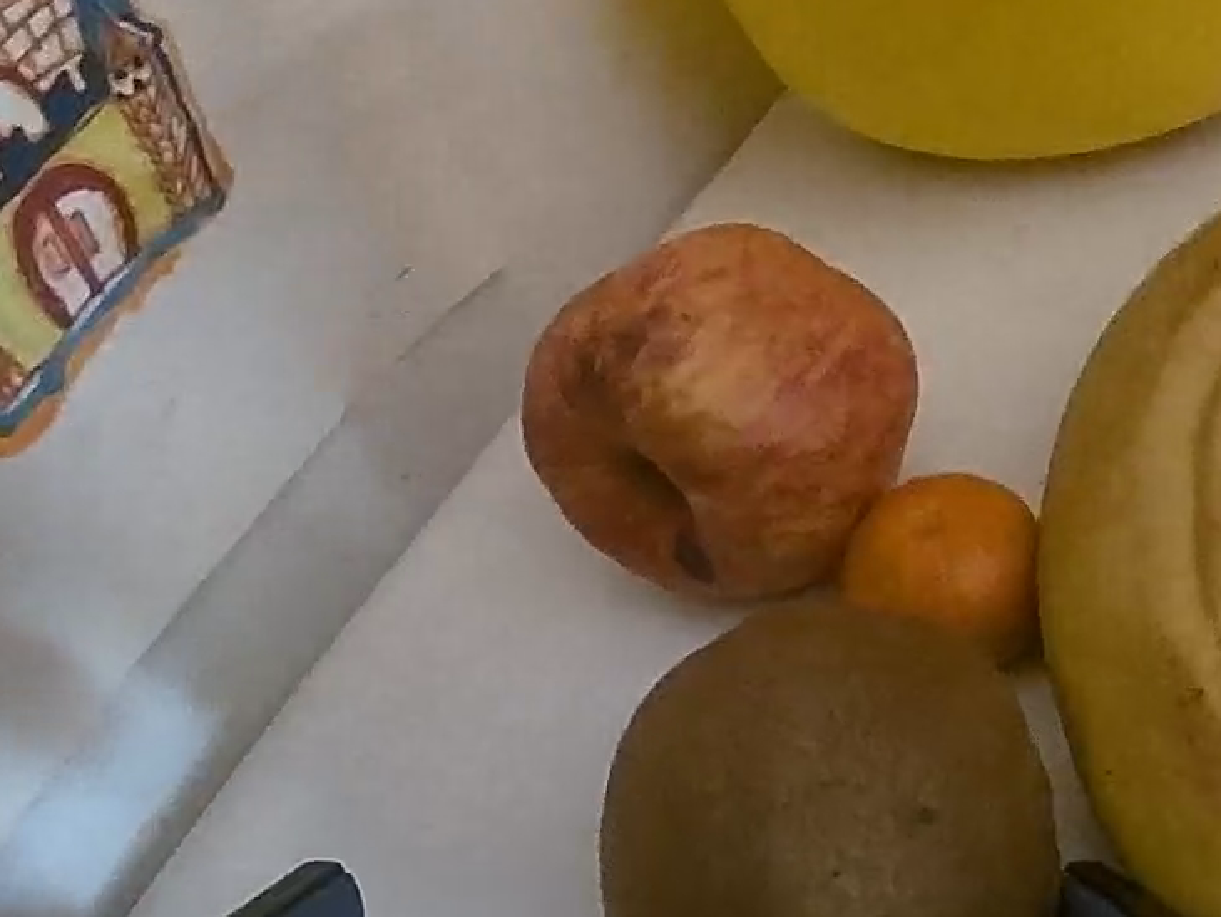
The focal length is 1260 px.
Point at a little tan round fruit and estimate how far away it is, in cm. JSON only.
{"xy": [823, 850], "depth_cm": 11.8}
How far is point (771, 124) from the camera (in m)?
0.361
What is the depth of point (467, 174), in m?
0.290
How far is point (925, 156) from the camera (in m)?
0.317
